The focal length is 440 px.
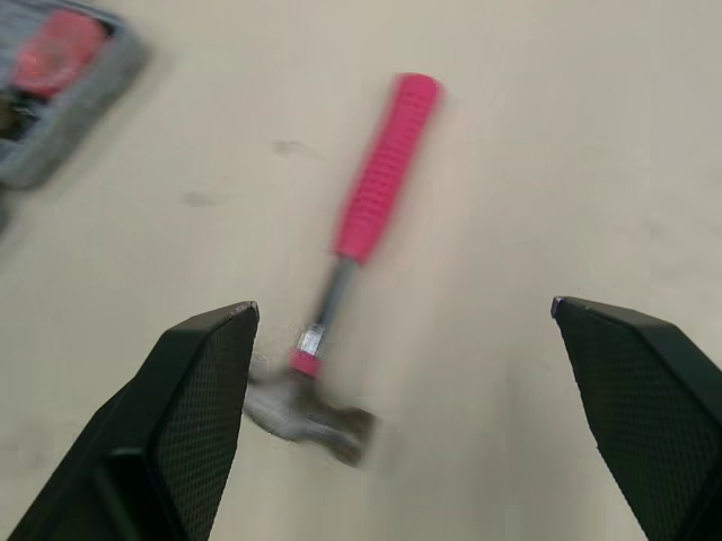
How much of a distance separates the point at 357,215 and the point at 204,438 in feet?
0.407

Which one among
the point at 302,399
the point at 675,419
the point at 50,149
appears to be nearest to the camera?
the point at 675,419

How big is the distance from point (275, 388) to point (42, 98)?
0.637ft

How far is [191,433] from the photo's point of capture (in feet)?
0.214

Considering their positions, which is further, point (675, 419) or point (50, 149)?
point (50, 149)

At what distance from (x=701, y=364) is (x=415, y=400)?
0.107m

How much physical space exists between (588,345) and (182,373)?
7.7cm

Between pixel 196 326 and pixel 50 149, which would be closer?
pixel 196 326

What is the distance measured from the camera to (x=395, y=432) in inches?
6.23

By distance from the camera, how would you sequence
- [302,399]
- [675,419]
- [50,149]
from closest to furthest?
[675,419], [302,399], [50,149]

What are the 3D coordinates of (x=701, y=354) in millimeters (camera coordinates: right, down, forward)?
(53, 12, 68)

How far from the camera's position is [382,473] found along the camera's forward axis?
15.2cm

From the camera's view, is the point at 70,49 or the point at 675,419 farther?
the point at 70,49

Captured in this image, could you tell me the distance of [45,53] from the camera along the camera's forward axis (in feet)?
0.742

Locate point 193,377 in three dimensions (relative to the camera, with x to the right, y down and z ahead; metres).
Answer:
(-0.025, 0.015, 0.066)

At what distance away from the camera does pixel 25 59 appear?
0.227m

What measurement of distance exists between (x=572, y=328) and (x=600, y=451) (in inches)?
1.00

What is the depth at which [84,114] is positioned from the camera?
228 mm

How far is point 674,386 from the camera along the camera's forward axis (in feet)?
0.210

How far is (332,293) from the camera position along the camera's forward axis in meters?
0.180

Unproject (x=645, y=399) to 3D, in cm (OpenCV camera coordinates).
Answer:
(4.6, 2.0, 7.0)

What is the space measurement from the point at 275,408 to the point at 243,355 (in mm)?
74

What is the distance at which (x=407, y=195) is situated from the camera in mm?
202
